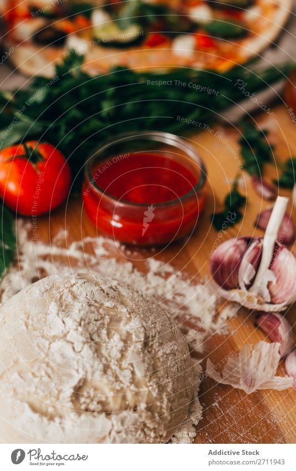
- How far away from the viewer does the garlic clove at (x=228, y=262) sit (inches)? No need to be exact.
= 19
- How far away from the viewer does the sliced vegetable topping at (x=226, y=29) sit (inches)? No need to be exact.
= 28
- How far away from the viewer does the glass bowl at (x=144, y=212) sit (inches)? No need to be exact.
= 20
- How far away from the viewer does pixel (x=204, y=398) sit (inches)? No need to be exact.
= 18
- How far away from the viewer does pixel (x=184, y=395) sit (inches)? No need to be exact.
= 17
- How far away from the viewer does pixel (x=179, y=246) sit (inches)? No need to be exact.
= 21
